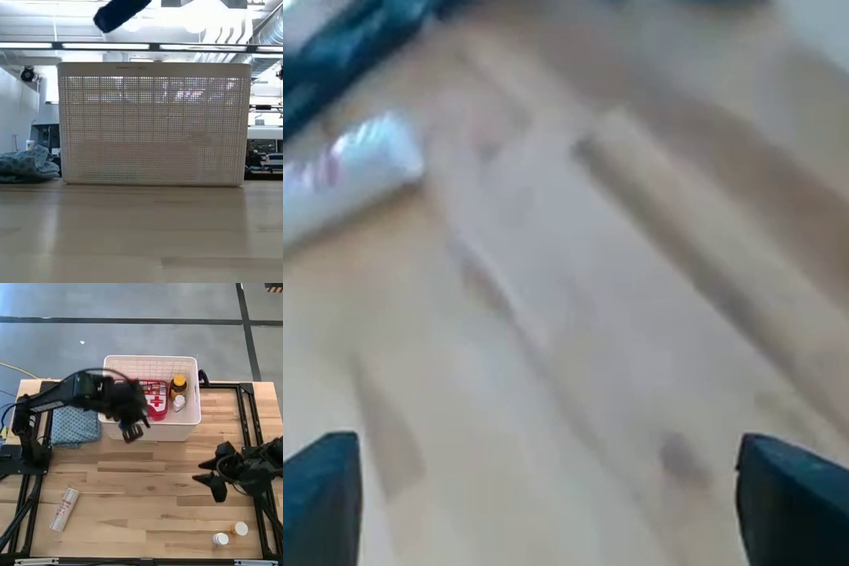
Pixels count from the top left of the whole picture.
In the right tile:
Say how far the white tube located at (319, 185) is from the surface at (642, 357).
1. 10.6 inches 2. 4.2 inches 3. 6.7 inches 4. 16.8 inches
1
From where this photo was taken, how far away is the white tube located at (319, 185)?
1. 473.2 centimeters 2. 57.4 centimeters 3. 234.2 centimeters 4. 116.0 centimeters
2
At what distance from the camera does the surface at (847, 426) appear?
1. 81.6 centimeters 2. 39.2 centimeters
2
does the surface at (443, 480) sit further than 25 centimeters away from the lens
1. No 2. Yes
2
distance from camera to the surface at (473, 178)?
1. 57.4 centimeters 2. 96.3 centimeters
1
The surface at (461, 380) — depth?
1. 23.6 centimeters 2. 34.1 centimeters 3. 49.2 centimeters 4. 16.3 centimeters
3
